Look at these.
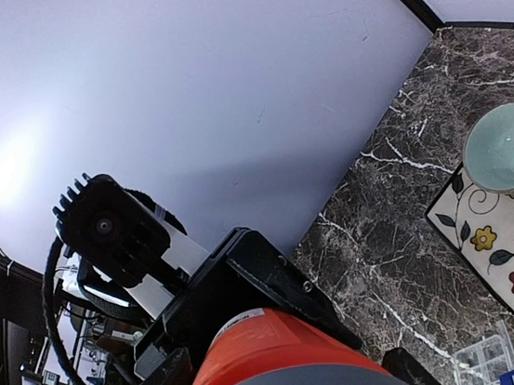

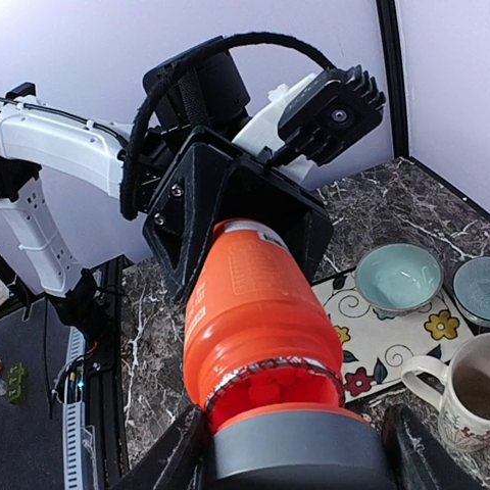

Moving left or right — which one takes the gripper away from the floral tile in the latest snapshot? left
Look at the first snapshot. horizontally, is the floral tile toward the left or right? right
